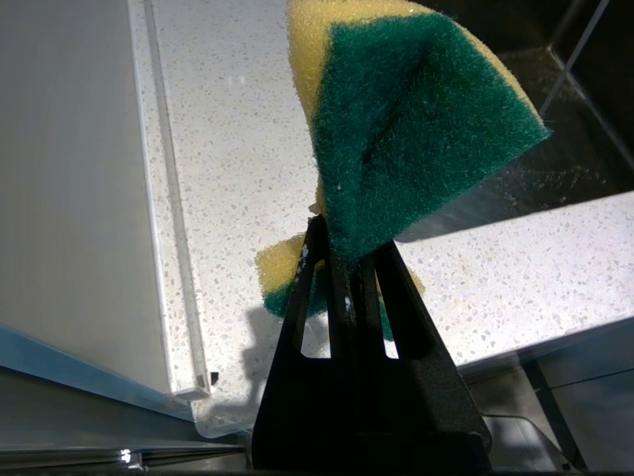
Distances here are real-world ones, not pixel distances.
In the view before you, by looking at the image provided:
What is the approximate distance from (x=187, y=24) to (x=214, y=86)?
9.1 centimetres

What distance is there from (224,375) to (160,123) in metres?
0.21

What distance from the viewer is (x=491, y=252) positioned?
0.34 m

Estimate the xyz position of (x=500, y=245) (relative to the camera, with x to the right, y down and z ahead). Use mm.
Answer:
(146, 6, 342)

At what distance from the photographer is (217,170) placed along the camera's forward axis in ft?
1.20

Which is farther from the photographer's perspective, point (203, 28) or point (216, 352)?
point (203, 28)

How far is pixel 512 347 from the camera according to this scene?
307 millimetres

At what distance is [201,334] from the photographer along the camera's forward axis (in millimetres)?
301

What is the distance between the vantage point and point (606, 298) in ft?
1.07

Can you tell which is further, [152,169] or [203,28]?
[203,28]

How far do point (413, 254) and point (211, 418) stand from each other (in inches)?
7.39

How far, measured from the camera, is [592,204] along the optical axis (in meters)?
0.36

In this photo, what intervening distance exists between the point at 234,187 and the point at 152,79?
0.12m

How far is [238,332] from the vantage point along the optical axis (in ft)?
1.00

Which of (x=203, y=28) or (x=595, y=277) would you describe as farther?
(x=203, y=28)

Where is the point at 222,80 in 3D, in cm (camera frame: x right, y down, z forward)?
(-9.1, -15.1, 41.1)

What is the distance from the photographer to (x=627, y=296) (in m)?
0.33

